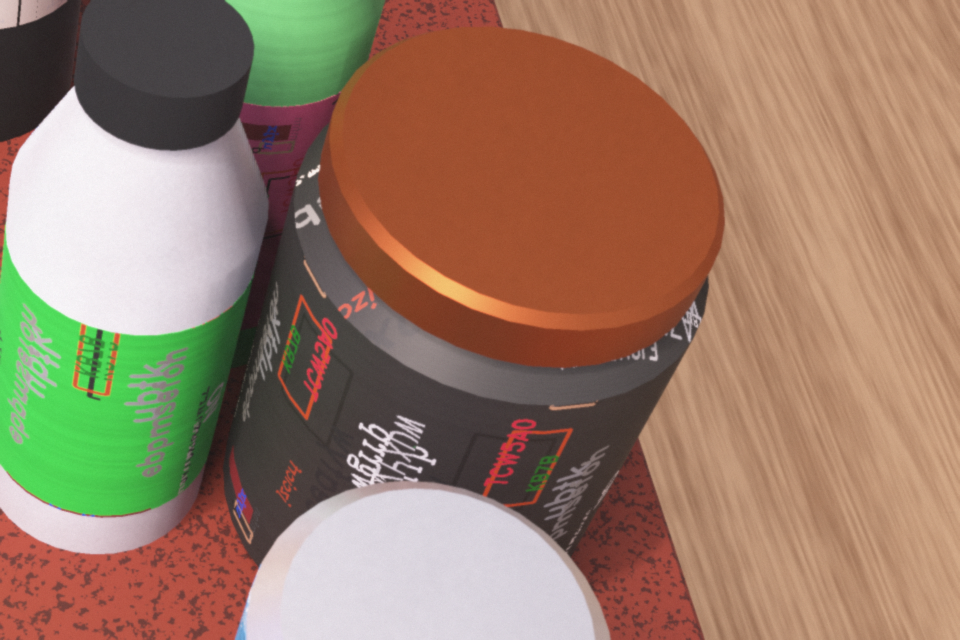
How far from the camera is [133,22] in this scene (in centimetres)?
31.3

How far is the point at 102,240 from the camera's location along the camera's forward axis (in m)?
0.323

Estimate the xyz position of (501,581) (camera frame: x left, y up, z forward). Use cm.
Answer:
(-0.3, -3.7, 25.7)

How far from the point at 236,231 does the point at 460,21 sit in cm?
22.3

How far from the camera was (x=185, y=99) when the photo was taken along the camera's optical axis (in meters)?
0.305

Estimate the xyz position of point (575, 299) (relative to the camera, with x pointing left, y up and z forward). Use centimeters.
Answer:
(-1.7, 0.4, 32.0)

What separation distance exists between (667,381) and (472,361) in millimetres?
48

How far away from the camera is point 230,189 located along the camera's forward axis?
329 millimetres

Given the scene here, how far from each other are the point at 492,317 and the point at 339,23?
0.080 metres

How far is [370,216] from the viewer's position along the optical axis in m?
0.320

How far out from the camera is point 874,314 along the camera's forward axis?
146.3 centimetres

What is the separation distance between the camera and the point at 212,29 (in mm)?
317

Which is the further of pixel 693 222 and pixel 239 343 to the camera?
pixel 239 343

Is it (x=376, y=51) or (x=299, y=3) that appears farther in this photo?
(x=376, y=51)

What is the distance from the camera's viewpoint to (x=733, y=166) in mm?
1533

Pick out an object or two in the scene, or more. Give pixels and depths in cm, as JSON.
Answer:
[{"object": "jar", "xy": [475, 285], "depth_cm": 31.6}]

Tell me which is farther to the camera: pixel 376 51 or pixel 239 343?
pixel 376 51

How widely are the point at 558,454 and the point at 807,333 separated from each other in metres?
1.113
